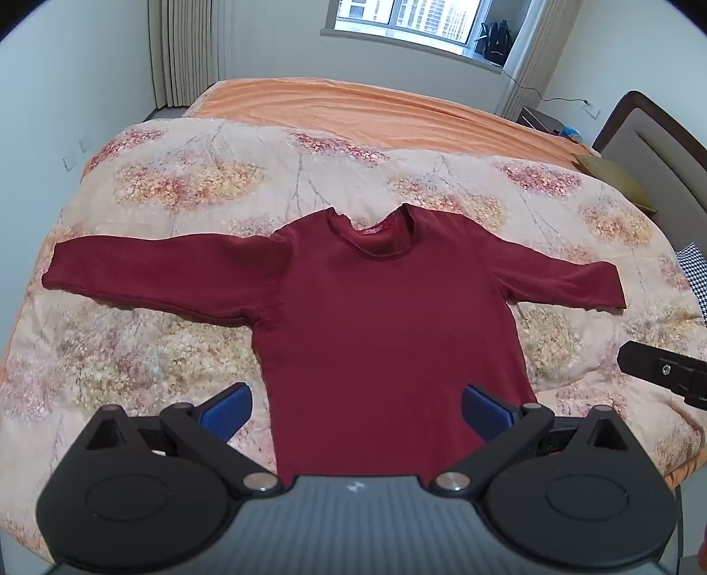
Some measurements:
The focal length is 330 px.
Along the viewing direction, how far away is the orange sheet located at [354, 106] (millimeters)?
That's 1095 millimeters.
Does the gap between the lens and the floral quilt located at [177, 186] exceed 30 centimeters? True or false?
True.
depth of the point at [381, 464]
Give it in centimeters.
35.7 centimeters from the camera.
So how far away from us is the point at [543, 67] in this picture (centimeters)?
Approximately 181.9 centimeters.
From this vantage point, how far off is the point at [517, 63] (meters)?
Its depth is about 1.880 meters.
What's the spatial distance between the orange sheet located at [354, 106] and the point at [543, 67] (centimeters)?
It comes to 205.4 centimeters.
